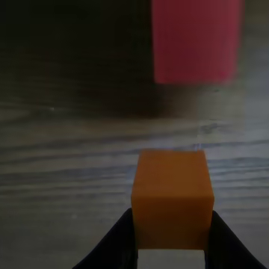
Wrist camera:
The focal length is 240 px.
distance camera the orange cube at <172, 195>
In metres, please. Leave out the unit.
0.080

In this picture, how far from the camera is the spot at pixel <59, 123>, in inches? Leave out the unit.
6.0

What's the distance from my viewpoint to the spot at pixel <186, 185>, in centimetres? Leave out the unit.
8.4

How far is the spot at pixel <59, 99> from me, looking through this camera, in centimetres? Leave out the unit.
14.5

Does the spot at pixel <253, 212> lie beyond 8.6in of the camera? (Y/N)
N

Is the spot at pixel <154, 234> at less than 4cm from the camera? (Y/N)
N

